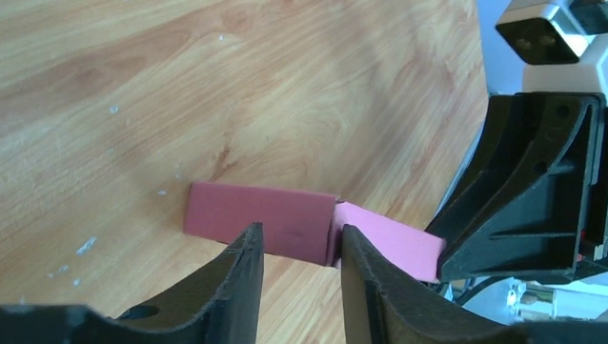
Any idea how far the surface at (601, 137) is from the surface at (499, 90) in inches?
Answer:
about 19.7 inches
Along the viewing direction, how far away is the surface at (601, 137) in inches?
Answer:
about 8.7 inches
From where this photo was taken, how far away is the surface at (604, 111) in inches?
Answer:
about 8.6 inches
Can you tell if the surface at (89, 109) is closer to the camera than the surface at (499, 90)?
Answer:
yes
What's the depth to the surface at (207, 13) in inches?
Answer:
about 7.8 inches
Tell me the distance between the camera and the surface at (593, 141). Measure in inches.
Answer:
about 8.6 inches
